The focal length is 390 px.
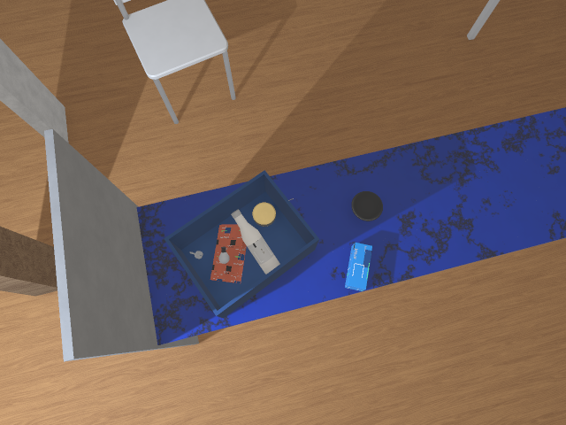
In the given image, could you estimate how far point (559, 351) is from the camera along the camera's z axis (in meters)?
1.987

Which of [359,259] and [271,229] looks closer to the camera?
[359,259]

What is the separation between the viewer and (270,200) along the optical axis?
1465mm

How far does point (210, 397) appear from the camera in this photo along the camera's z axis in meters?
1.905

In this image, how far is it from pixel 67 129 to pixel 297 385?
1965 mm

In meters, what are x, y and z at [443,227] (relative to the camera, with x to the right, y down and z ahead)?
(0.597, 0.054, 1.445)

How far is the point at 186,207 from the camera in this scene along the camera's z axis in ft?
4.777

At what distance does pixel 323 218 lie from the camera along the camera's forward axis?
1450 mm

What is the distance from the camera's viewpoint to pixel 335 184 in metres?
1.490

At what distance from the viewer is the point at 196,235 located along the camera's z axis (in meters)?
1.389

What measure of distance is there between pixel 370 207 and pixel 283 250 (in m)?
0.364

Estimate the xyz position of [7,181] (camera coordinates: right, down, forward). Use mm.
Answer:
(-1580, -175, 2229)

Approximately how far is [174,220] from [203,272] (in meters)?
0.228

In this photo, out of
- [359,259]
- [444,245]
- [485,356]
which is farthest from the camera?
[485,356]

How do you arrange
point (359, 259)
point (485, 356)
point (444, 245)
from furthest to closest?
point (485, 356) → point (444, 245) → point (359, 259)

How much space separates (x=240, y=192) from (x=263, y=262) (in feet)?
0.816

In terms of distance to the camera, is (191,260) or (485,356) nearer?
(191,260)

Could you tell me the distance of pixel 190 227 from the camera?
1.287 meters

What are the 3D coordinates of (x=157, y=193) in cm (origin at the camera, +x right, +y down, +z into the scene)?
(-71.4, -10.9, 221.8)

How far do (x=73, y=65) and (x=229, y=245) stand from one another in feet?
6.304

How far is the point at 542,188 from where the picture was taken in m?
1.495

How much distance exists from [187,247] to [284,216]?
0.369 meters
